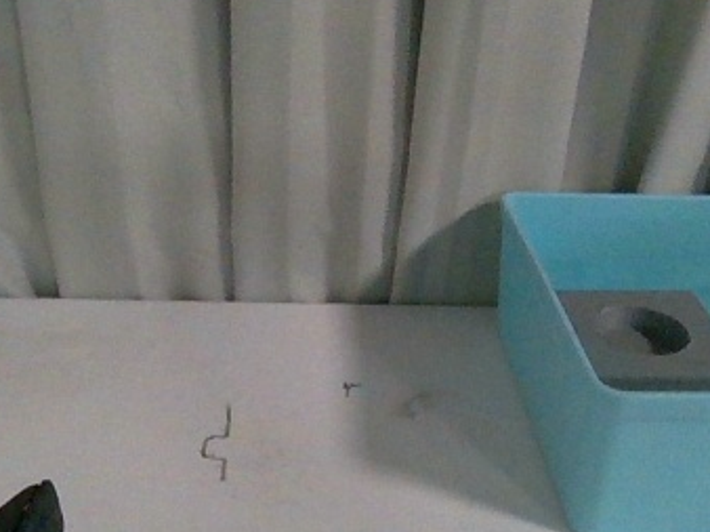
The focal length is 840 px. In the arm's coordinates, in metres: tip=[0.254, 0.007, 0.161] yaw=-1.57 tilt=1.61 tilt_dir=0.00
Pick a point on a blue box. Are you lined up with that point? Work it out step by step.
Blue box: at (641, 463)
Where the gripper would land, going straight down: below the image
Error right in the image ≈ 0.165 m
Error up in the image ≈ 0.251 m
Image right, in the arm's axes = (cos(yaw), sin(yaw)) = (cos(-1.57), sin(-1.57)) = (0.001, -1.000)
Image up, in the arm's axes = (-sin(yaw), cos(yaw)) = (1.000, 0.001)
Move = error right × image right + error up × image up = 0.165 × (0.001, -1.000) + 0.251 × (1.000, 0.001) = (0.251, -0.165) m
Target = tip + move = (0.254, 0.007) + (0.251, -0.165) = (0.505, -0.158) m
Distance to move = √(0.251² + (-0.165)²) = 0.300 m
Lined up (within 0.02 m)? 0.300 ≥ 0.02, so no
